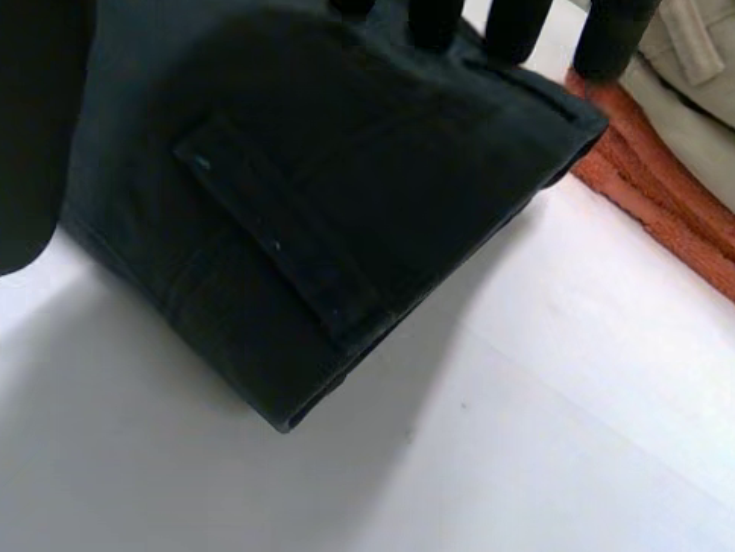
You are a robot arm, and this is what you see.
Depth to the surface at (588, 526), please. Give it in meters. The camera is 0.179 m from the surface at (588, 526).
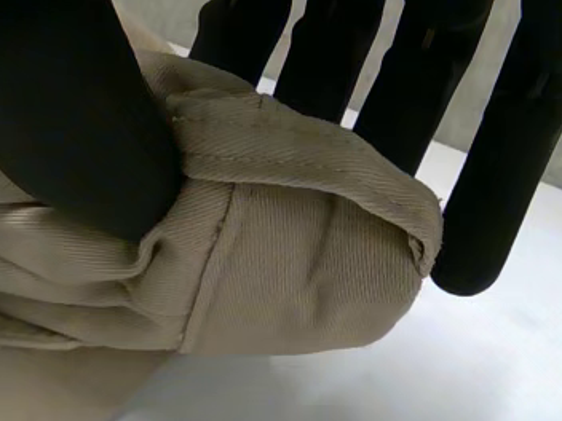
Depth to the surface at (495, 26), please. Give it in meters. The camera is 0.606 m from the surface at (495, 26).
